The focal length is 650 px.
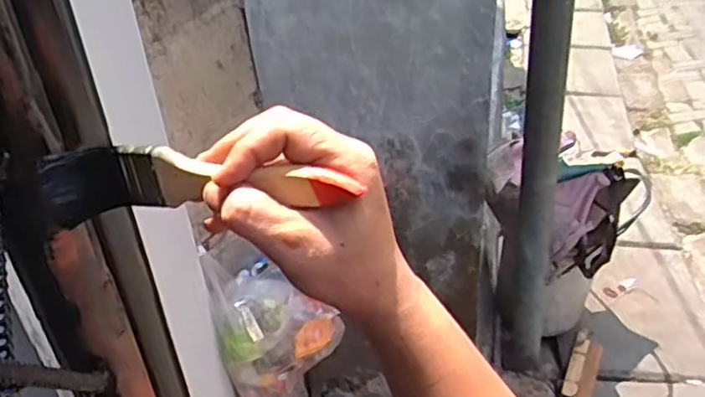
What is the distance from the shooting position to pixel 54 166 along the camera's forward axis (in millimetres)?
332

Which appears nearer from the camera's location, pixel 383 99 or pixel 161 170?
pixel 161 170

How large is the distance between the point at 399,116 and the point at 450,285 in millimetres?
465

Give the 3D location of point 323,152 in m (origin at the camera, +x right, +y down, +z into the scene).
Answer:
(-0.014, -0.022, 0.309)

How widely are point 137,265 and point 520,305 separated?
157.2 centimetres

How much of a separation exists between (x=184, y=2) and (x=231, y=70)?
17.1 centimetres

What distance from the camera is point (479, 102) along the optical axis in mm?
1240

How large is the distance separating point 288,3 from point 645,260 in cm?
172.6

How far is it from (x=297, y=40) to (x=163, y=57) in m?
0.29

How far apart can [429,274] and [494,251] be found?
0.63 metres

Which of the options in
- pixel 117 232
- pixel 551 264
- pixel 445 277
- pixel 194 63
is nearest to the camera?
pixel 117 232

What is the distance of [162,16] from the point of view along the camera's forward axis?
3.025 ft

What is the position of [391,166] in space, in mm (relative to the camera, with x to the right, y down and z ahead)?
(78, -65, 1303)

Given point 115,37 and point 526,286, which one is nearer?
point 115,37

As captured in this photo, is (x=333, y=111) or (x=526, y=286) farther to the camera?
(x=526, y=286)

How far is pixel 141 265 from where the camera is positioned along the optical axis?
474 millimetres

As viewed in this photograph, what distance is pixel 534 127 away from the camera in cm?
148.1

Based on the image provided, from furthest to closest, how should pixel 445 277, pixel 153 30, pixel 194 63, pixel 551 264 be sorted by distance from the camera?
pixel 551 264, pixel 445 277, pixel 194 63, pixel 153 30

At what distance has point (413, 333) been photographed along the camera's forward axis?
0.33m

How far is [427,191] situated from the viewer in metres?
1.31

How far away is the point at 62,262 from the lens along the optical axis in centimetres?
36.8

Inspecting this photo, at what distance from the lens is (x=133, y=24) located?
799mm

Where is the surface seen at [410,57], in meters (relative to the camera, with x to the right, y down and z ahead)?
(0.104, -0.253, 1.163)
